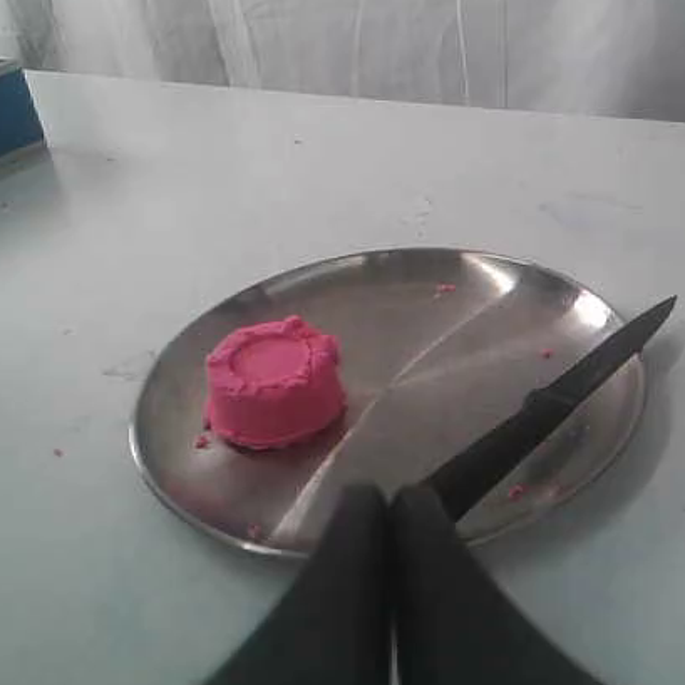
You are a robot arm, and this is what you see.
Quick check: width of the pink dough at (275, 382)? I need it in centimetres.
It's about 7 cm across.
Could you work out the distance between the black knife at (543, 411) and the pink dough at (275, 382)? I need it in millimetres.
approx 132 mm
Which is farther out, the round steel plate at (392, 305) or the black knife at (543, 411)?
Looks like the round steel plate.
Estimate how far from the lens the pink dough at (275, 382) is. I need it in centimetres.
41 cm or so.
